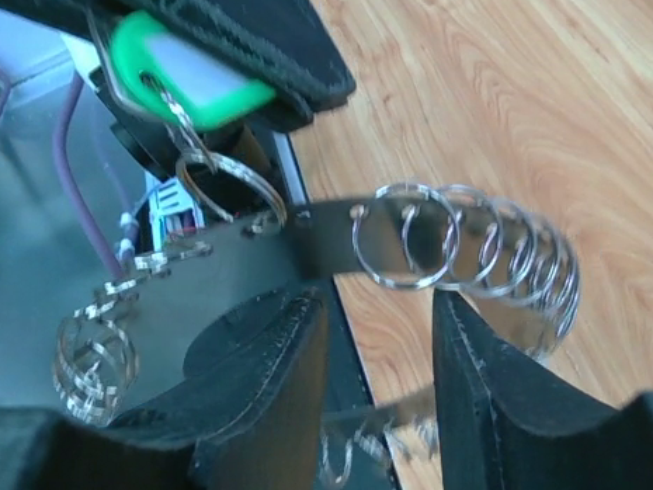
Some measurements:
How far is the tag near (x=176, y=66) from where the picture was taken, in inches? Return JSON.
Answer: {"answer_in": 4.0}
Distance from camera to the spot at (x=378, y=358) minus distance to the spot at (x=186, y=75): what is it, in inches? Return JSON.
Answer: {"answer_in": 11.0}
From this vantage point, how far off is the spot at (x=103, y=197), in inches? Return JSON.
Answer: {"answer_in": 21.6}
How far off is the spot at (x=406, y=162) from whoever took this picture, in inches? Return JSON.
Answer: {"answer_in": 17.9}
nearer the camera? the spot at (x=65, y=191) or the spot at (x=625, y=117)
Return JSON.
Answer: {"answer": "spot at (x=625, y=117)"}
Range to the spot at (x=648, y=322), in inches? Return JSON.
Answer: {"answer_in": 13.1}
